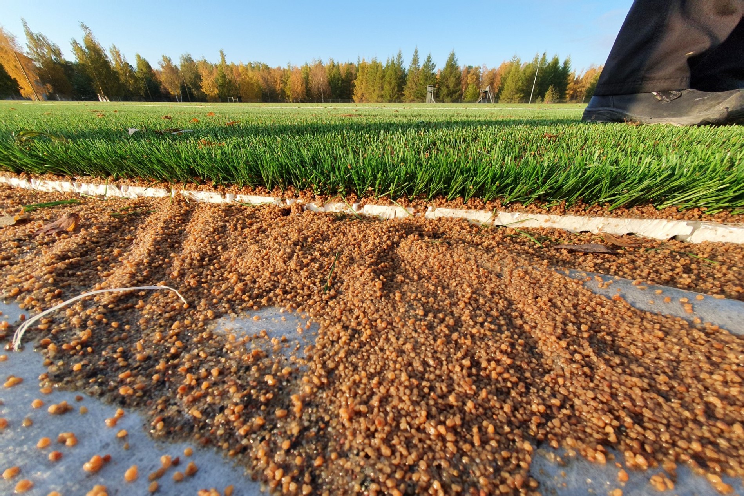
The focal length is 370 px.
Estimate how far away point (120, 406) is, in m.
0.27
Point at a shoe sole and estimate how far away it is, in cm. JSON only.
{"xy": [679, 120], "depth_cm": 44.2}
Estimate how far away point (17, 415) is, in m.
0.27
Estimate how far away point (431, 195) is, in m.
0.33
